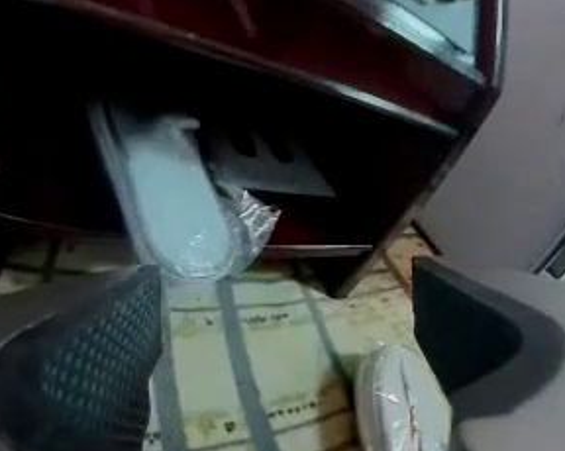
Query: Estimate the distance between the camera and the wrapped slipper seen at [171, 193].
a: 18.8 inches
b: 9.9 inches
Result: b: 9.9 inches
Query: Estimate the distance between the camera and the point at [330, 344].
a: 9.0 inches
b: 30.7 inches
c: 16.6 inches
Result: c: 16.6 inches
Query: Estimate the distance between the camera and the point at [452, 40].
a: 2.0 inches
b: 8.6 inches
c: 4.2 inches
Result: b: 8.6 inches
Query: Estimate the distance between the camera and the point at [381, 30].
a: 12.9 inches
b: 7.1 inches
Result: b: 7.1 inches
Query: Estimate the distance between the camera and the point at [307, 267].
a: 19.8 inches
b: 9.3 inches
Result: a: 19.8 inches
